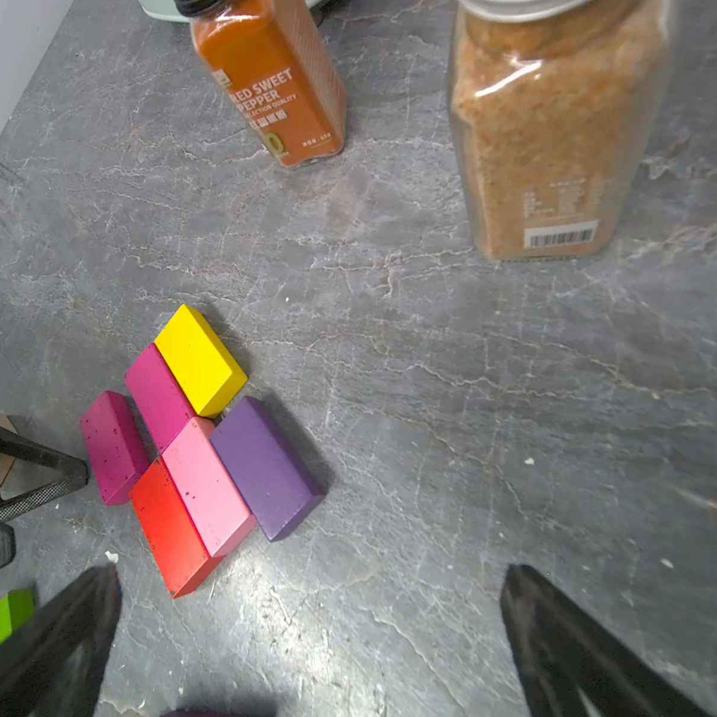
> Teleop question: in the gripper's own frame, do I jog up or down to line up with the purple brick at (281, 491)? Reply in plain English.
You'd move down.
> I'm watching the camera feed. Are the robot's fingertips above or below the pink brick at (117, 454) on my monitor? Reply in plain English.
The robot's fingertips appear below the pink brick at (117, 454) in the frame.
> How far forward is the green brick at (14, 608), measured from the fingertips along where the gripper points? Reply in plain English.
About 9.3 cm.
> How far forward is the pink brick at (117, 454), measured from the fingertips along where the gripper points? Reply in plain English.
About 12.3 cm.
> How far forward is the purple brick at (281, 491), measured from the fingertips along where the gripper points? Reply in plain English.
About 7.4 cm.
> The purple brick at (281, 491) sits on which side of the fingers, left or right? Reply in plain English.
Left, as far as I can tell.
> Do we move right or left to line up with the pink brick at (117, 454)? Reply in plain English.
Left.
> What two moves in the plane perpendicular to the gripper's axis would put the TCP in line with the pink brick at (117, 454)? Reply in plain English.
Move the gripper 11.5 cm left and 6.4 cm down.
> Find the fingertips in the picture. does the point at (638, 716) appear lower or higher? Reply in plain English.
In the picture, the point at (638, 716) appears lower than the fingertips.
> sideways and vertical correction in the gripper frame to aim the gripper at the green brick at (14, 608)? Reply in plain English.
Move 18.5 cm left and 15.3 cm down.
